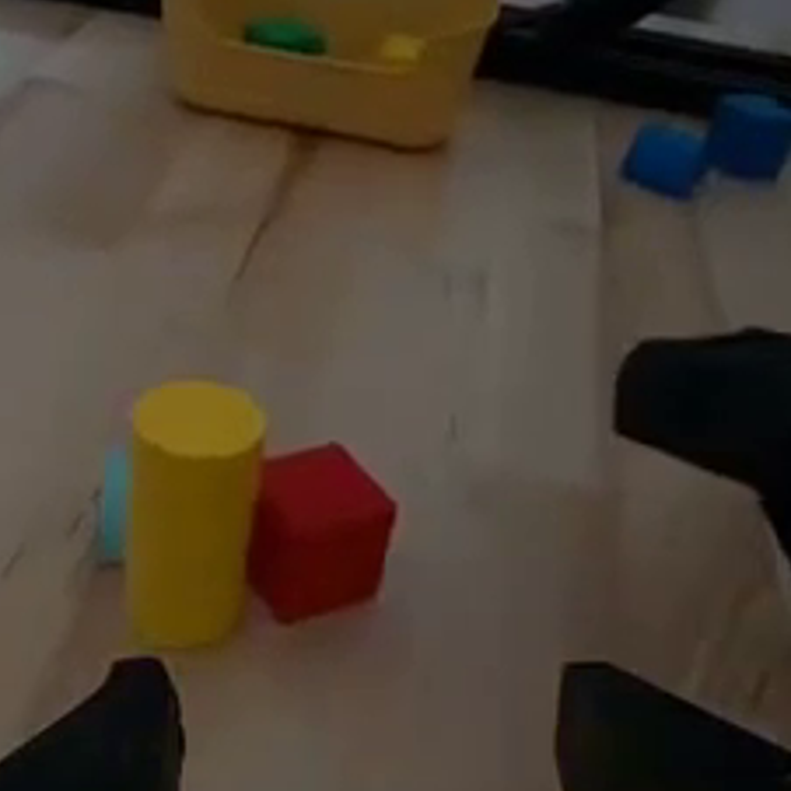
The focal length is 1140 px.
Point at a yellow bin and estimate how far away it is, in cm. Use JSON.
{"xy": [327, 26], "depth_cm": 56.8}
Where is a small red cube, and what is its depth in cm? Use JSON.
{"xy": [320, 530], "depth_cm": 26.9}
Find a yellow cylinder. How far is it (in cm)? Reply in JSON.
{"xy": [190, 512], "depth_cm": 24.7}
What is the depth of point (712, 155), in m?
0.544
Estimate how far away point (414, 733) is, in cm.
26.3
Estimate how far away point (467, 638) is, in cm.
28.8
